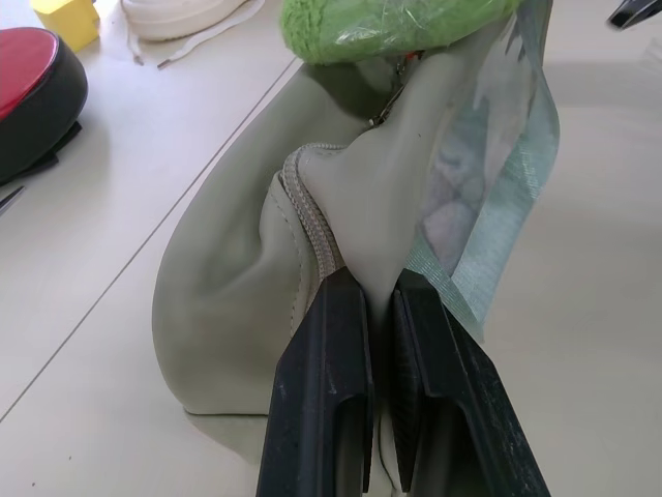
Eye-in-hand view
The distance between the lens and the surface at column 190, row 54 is 47 cm.
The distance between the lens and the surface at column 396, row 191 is 9 cm.
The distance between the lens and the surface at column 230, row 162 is 11 cm.
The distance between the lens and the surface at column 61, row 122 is 35 cm.
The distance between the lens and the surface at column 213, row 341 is 11 cm.
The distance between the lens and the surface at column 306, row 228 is 10 cm.
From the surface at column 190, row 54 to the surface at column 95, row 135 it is 15 cm.
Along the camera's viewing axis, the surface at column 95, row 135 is 39 cm out.
